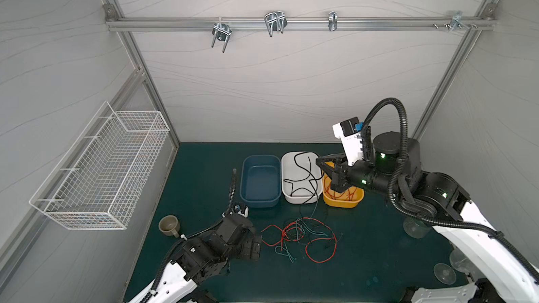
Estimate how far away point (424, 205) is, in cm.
40.2
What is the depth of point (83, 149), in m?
0.660
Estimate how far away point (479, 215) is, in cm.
41.4
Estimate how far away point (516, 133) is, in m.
0.725
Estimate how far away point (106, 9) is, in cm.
77.5
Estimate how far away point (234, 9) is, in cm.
79.4
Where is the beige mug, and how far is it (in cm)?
(168, 225), 93.0 cm
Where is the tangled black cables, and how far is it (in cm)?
(281, 264), 86.2 cm
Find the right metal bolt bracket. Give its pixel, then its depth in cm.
(456, 21), 78.0 cm
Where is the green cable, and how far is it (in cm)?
(299, 261), 86.8 cm
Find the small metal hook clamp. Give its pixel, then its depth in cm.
(333, 24), 79.3 cm
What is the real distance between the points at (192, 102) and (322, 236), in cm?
77.6
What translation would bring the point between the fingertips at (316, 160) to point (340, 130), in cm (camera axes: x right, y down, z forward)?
3.7, -5.9, -9.1
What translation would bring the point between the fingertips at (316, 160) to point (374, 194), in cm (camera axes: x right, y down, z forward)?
9.6, 6.7, -12.0
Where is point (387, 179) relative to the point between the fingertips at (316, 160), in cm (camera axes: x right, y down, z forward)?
10.2, 3.6, -16.7
